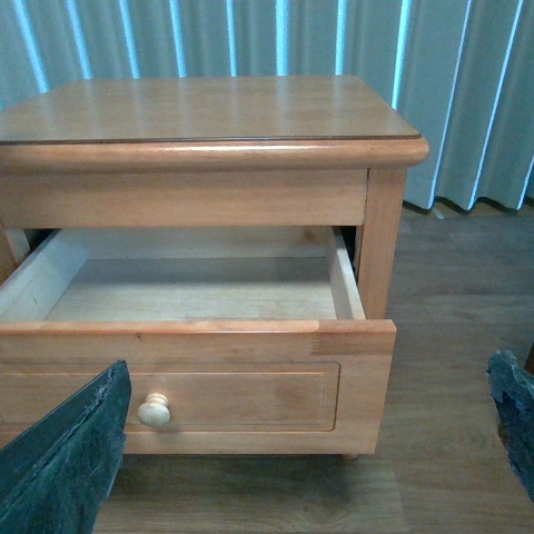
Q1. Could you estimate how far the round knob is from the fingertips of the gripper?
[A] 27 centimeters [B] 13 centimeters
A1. A

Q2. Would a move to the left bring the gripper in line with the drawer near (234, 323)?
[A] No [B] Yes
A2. B

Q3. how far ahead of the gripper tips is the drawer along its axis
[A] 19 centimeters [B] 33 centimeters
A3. A

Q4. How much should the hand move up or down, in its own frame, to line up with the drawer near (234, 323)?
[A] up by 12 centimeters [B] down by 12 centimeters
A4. B

